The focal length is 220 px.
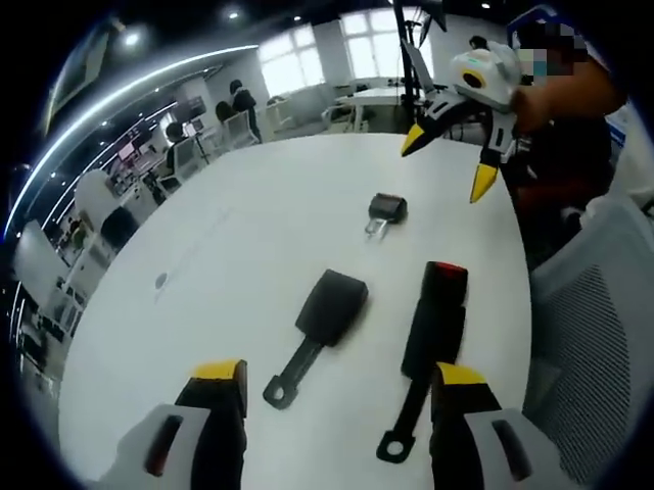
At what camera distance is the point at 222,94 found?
2.594m

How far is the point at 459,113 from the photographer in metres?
0.201

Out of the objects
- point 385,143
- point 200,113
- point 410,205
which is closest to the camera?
point 410,205

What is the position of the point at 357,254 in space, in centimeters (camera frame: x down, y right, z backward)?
(-0.5, 2.7, -27.4)

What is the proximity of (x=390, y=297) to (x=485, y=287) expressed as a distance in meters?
0.118

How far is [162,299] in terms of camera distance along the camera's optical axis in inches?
10.93

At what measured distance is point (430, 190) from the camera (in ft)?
1.130

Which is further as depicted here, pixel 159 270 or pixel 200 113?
pixel 200 113

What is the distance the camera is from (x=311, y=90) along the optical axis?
2646mm

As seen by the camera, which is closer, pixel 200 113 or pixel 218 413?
pixel 218 413

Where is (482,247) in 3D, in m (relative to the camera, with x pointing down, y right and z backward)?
(-0.015, 0.200, -0.246)

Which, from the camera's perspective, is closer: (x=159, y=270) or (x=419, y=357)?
(x=419, y=357)

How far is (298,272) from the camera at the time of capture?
0.889 ft

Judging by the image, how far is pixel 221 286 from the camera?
10.76 inches

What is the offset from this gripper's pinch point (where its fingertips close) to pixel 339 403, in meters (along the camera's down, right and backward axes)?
(0.070, 0.000, -0.045)

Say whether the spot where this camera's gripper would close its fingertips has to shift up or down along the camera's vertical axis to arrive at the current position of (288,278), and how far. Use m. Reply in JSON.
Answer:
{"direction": "up", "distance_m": 0.034}

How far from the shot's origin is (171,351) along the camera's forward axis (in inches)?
8.34

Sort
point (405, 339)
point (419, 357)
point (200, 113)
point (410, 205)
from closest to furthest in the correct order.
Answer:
point (419, 357) < point (405, 339) < point (410, 205) < point (200, 113)

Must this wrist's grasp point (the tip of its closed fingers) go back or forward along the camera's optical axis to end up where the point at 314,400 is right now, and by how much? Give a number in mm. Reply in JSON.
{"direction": "forward", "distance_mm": 50}

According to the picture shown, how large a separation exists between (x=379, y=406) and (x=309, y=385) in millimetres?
68

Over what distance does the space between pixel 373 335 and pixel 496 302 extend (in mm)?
147

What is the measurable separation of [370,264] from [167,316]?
0.315 metres

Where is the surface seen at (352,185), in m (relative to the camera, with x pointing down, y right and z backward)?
(-0.136, 0.031, -0.388)

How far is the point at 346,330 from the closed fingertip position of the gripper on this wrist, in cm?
9.5

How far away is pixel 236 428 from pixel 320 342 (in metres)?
0.145

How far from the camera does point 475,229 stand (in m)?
0.269

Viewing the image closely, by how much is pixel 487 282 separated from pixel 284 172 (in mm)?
476
